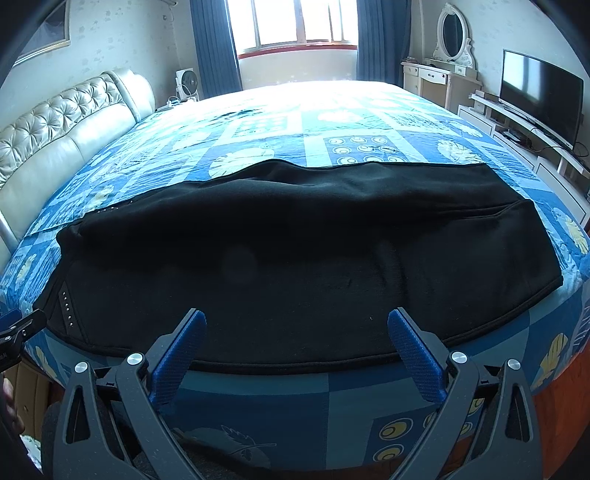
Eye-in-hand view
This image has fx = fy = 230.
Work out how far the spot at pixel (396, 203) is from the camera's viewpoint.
8.8 inches from the camera.
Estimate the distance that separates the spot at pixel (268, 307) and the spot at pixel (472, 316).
roughly 7.1 inches
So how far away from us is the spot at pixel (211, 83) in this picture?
It's about 86.6 inches away.
